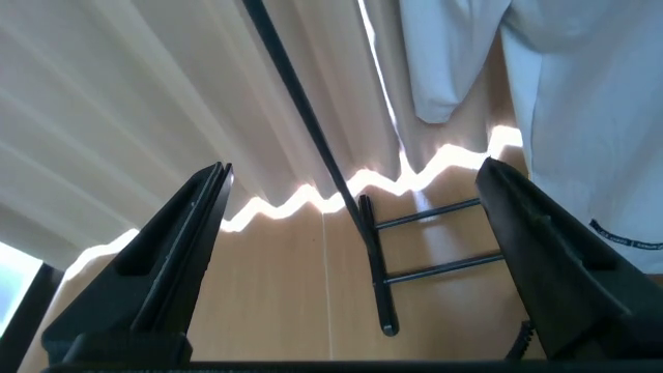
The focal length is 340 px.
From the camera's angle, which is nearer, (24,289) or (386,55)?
(386,55)

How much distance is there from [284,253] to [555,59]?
83.6cm

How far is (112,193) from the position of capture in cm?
105.6

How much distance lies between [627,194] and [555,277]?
16.33 inches

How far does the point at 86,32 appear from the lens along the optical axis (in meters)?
0.69

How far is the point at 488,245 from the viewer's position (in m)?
0.84

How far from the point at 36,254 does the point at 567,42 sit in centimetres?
167.6

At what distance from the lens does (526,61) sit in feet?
1.53

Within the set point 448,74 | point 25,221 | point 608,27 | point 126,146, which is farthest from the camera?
point 25,221

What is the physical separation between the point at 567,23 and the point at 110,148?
1.01 m

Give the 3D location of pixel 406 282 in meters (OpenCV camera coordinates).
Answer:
(0.203, 0.245, 0.862)

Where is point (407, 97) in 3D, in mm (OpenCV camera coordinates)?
(193, -210, 812)

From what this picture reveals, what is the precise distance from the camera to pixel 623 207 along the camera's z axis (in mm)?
420

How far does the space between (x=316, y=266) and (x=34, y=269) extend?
1.14 metres

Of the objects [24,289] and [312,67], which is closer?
[312,67]

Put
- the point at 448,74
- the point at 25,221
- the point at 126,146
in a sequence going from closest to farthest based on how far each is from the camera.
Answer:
the point at 448,74 < the point at 126,146 < the point at 25,221

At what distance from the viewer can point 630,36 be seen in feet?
1.03

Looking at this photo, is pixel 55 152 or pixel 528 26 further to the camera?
pixel 55 152

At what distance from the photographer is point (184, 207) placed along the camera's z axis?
125 mm

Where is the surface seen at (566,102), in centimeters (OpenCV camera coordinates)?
(31.0, -10.8, 43.4)

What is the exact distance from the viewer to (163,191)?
41.93 inches

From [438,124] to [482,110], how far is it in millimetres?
111

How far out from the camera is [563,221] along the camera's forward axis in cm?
11.9
